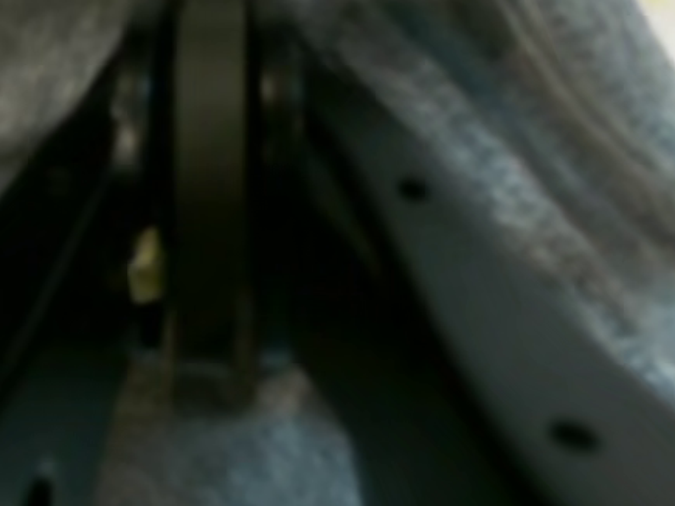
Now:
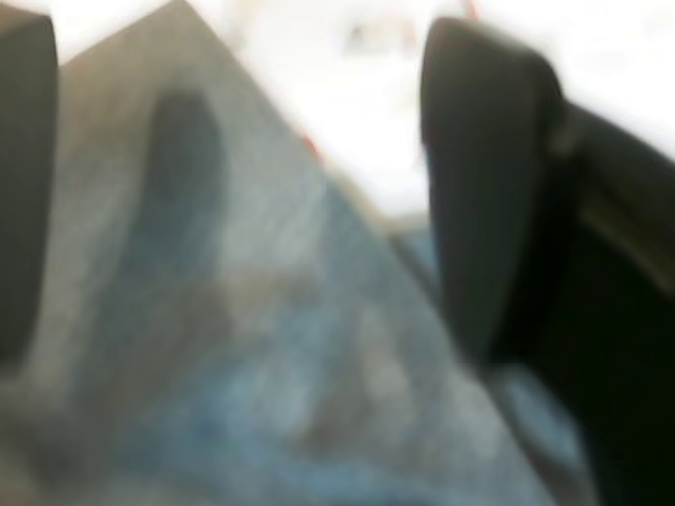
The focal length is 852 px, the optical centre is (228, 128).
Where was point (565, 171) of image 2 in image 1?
on the gripper
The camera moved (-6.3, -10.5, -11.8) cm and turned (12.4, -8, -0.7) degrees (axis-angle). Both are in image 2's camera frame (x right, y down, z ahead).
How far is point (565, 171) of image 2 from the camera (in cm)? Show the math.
Match in image 1: it moves with the camera, so can't triangulate
Estimated depth ≈ 8.2 cm
